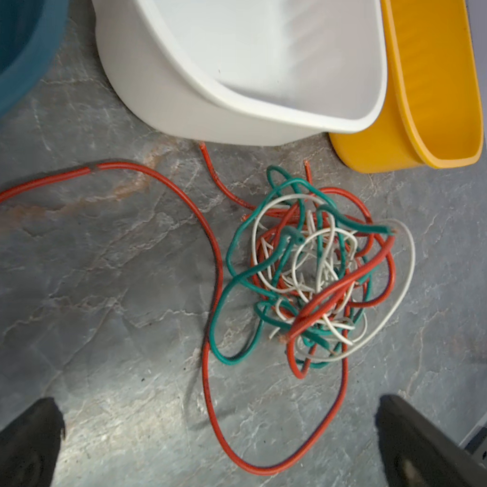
Question: If someone blew on the yellow bin at (433, 116) from the side facing away from the middle of the photo, which way would it drift in the image, right or left?
(a) left
(b) right
Answer: a

Question: Say the yellow bin at (433, 116) is blown rightward. Does it drift toward the edge or the middle of the image?
(a) the edge
(b) the middle
Answer: a

